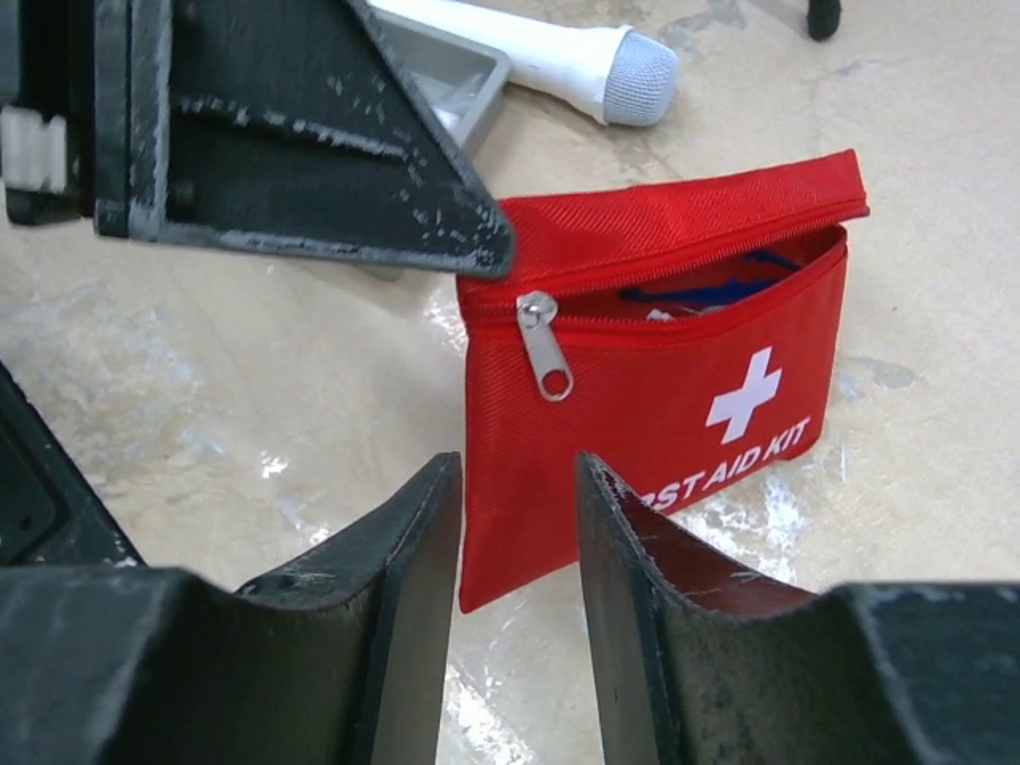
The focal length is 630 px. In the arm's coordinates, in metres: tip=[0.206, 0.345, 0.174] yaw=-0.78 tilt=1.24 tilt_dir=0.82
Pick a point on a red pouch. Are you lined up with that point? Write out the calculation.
Red pouch: pixel (686, 394)
Spot straight below the gripper: (526, 492)
Gap right in the image ≈ 0.049 m
Gap up in the image ≈ 0.032 m
Image right, in the arm's axes = (cos(yaw), sin(yaw)) = (cos(-0.78), sin(-0.78)) = (0.711, -0.703)
Image up, in the arm's axes = (-sin(yaw), cos(yaw)) = (0.703, 0.711)
Move = gap right × image right + gap up × image up = 0.049 × (0.711, -0.703) + 0.032 × (0.703, 0.711) = (0.057, -0.012) m
Target = tip + move = (0.206, 0.345) + (0.057, -0.012) = (0.263, 0.333) m
Distance to move = √(0.057² + (-0.012)²) = 0.058 m
Lined up (within 0.02 m)? 0.058 ≥ 0.02, so no
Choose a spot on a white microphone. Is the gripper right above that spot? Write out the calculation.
White microphone: pixel (614, 75)
Spot straight below the gripper: (526, 492)
Gap right in the image ≈ 0.040 m
Gap up in the image ≈ 0.231 m
Image right, in the arm's axes = (cos(yaw), sin(yaw)) = (cos(-0.78), sin(-0.78)) = (0.711, -0.703)
Image up, in the arm's axes = (-sin(yaw), cos(yaw)) = (0.703, 0.711)
Move = gap right × image right + gap up × image up = 0.040 × (0.711, -0.703) + 0.231 × (0.703, 0.711) = (0.191, 0.136) m
Target = tip + move = (0.206, 0.345) + (0.191, 0.136) = (0.397, 0.481) m
Distance to move = √(0.191² + 0.136²) = 0.234 m
Lined up (within 0.02 m)? 0.234 ≥ 0.02, so no
